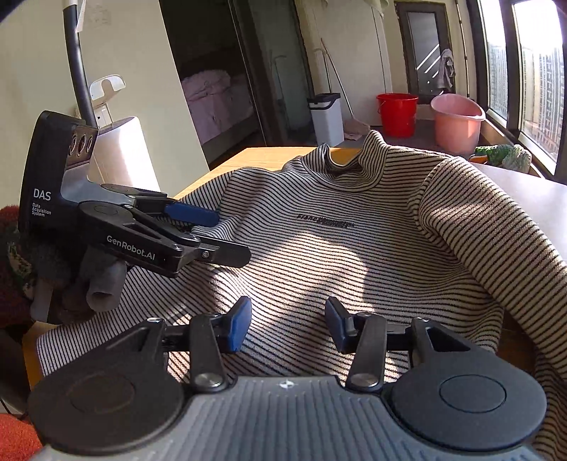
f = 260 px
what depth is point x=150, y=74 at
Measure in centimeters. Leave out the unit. 65
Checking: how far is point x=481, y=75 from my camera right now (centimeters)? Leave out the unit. 136
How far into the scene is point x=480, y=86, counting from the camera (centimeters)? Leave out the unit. 144
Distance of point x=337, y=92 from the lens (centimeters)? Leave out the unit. 198
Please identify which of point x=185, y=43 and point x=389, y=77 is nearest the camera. point x=185, y=43
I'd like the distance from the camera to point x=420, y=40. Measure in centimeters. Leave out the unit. 150
